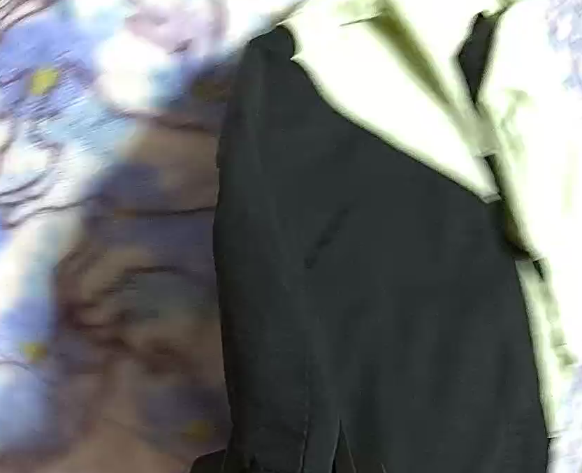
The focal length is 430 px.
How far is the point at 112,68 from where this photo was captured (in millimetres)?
184

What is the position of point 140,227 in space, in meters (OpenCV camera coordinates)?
(-0.070, -0.006, 0.194)

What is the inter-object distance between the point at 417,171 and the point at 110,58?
8.45 inches

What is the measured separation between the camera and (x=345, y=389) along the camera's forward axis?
0.24 metres

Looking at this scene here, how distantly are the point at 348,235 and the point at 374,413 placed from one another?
0.11 metres

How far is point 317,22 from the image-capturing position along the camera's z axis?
242 millimetres

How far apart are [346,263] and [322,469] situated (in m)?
0.18

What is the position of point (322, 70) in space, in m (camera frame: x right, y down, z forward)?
(0.019, -0.102, 0.252)

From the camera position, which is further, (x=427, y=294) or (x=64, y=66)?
(x=427, y=294)

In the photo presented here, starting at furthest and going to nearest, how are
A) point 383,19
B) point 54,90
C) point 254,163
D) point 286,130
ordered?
point 383,19
point 286,130
point 54,90
point 254,163

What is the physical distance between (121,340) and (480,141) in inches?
12.45

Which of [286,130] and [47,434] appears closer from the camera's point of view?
[47,434]

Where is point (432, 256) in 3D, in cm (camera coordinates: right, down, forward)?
(10.3, 1.2, 30.6)

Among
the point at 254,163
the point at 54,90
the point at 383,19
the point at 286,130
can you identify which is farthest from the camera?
the point at 383,19

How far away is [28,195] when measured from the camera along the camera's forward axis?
0.546 feet

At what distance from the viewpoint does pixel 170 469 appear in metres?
0.19

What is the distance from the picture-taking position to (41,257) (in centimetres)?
16.9

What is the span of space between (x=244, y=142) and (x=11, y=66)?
4.65 inches

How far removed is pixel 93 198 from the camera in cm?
18.3

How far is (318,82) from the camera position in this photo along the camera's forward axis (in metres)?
0.25

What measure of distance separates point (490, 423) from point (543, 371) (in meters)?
0.14

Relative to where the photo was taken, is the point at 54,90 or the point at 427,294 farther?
the point at 427,294

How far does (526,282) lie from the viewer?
397 millimetres
